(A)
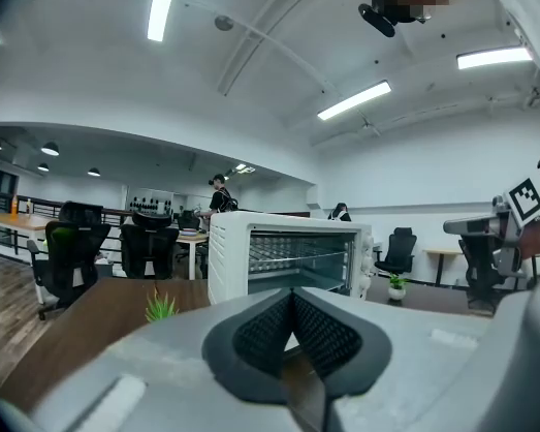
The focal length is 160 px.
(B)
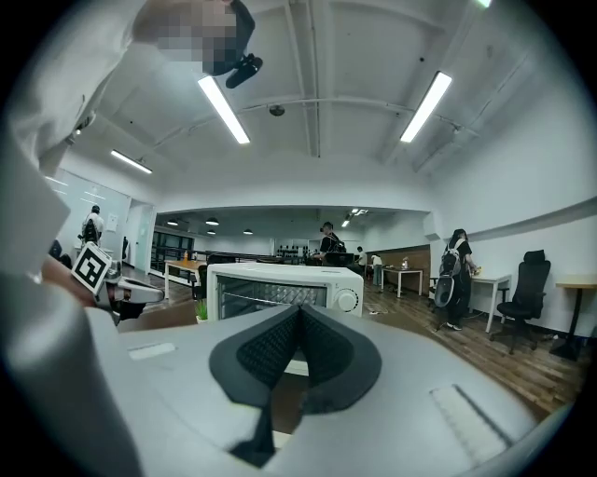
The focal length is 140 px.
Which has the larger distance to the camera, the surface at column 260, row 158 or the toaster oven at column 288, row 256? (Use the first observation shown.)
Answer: The surface at column 260, row 158, it's more distant.
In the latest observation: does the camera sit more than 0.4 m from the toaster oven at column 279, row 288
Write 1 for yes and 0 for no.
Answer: 1
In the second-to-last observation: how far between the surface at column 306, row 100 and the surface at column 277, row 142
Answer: The distance is about 1.00 m.
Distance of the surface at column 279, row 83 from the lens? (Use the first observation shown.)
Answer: Looks like 2.11 m.
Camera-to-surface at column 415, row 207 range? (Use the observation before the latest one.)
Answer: It's 2.00 m away.
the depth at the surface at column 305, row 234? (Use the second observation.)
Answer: Looks like 4.54 m.
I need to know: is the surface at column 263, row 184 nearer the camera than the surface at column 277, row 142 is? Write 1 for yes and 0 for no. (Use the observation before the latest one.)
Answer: 0
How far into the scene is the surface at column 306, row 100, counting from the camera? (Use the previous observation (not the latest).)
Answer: 2.41 m or so.
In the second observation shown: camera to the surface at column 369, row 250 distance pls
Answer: Depth: 4.55 m.
